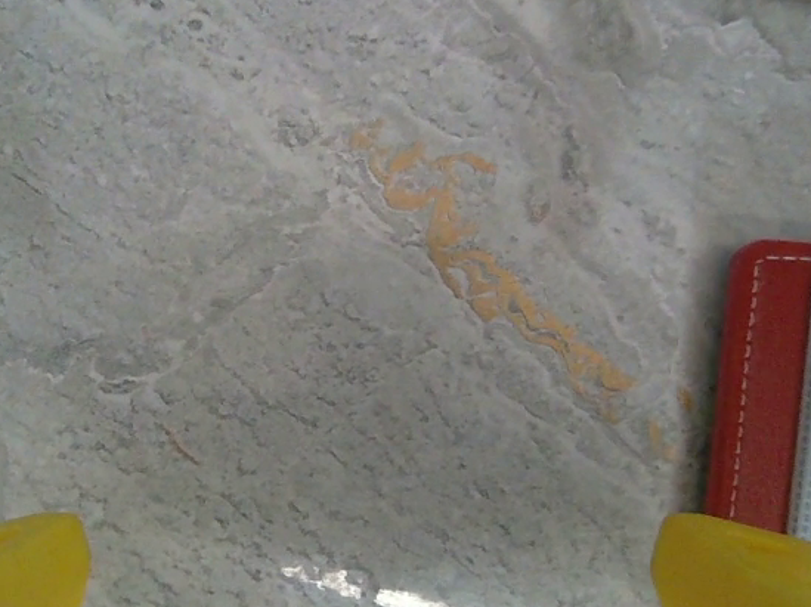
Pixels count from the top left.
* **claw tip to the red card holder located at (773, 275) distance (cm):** 9
